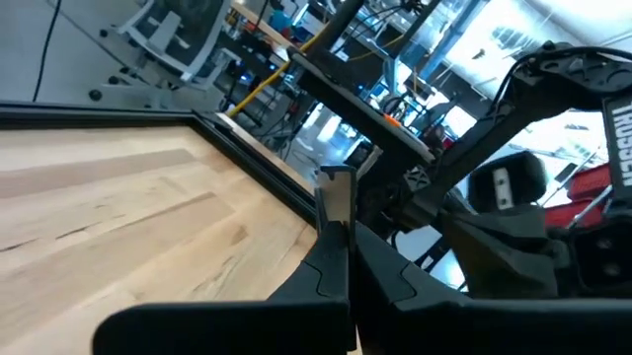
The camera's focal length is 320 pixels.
What's the camera depth reading for point (257, 292)? Round it.
About 33 centimetres.
distance from camera to point (160, 145)? Round it.
About 44 centimetres.
Looking at this photo, what's the depth of point (487, 175)? Round it.
About 30 centimetres.
So how far away from us is point (23, 149) in this picture? Round it.
About 29 centimetres.
